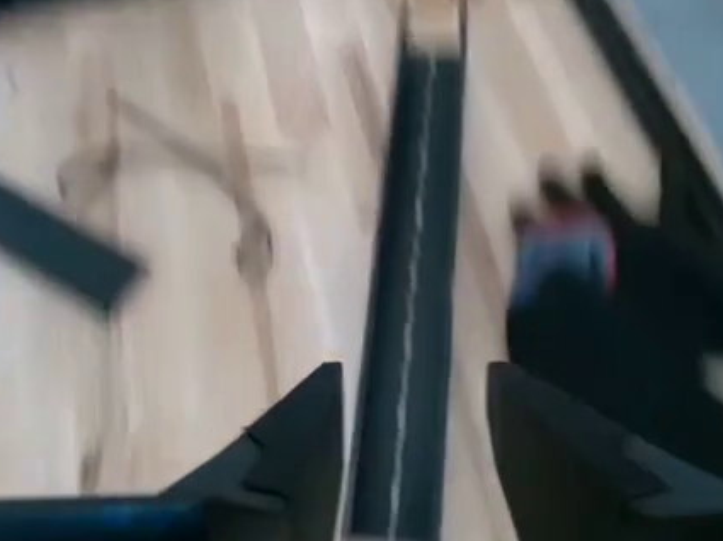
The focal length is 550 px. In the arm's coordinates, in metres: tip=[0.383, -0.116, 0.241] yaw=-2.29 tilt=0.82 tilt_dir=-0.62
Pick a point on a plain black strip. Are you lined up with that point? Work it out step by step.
Plain black strip: pixel (75, 259)
Going straight down, the gripper lands at: (436, 510)
Offset right in the picture ≈ -0.264 m
Offset up in the picture ≈ 0.180 m
Picture right, in the arm's axes = (cos(yaw), sin(yaw)) = (cos(-2.29), sin(-2.29)) = (-0.659, -0.752)
Picture up, in the arm's axes = (-sin(yaw), cos(yaw)) = (0.752, -0.659)
Move = offset right · picture right + offset up · picture up = -0.264 · (-0.659, -0.752) + 0.180 · (0.752, -0.659) = (0.309, 0.080) m
Target = tip + move = (0.383, -0.116) + (0.309, 0.080) = (0.692, -0.036) m
Length of the move = √(0.309² + 0.080²) = 0.319 m
Lined up (within 0.02 m)? 0.319 ≥ 0.02, so no
